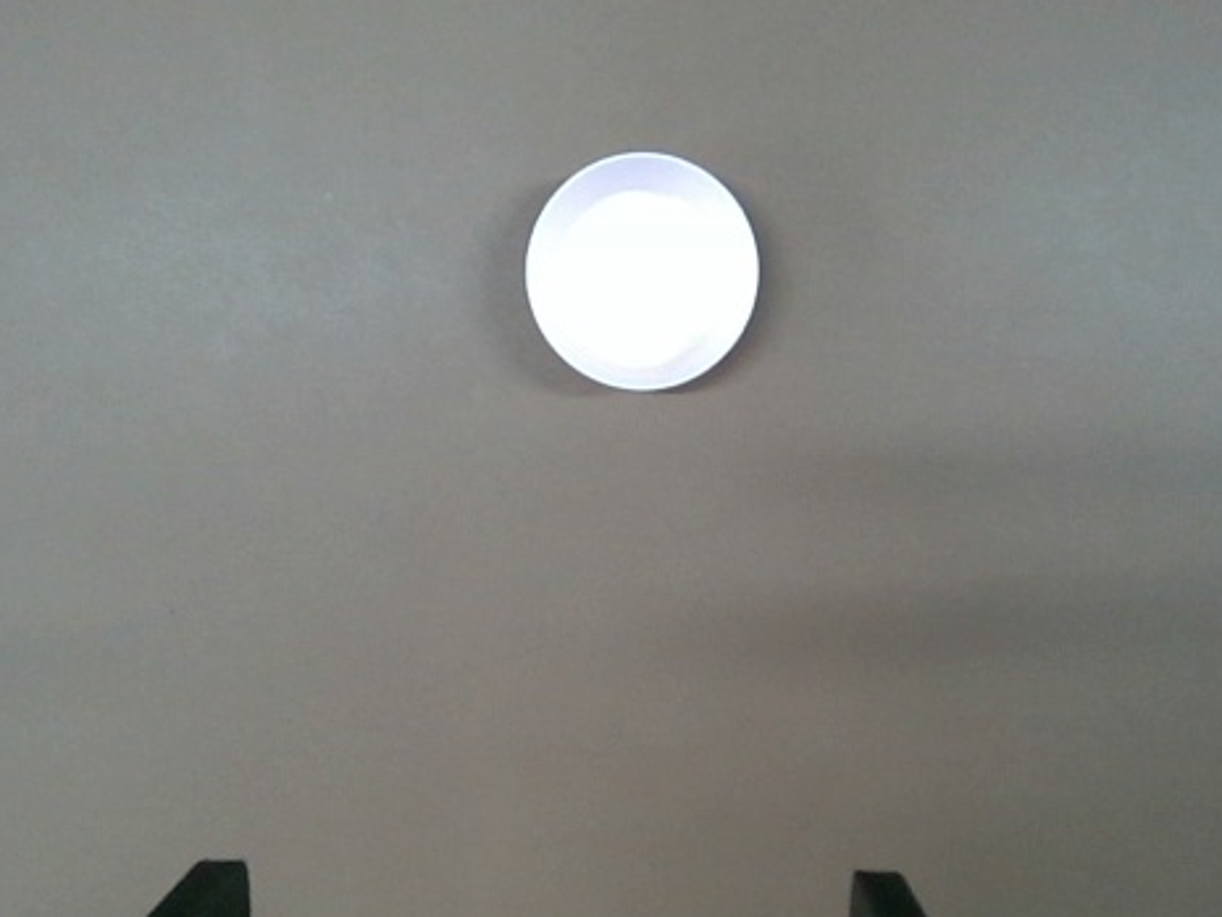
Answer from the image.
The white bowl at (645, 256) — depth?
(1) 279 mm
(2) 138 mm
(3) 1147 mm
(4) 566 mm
(4)
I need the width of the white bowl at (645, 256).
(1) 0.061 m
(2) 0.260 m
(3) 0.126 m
(3)
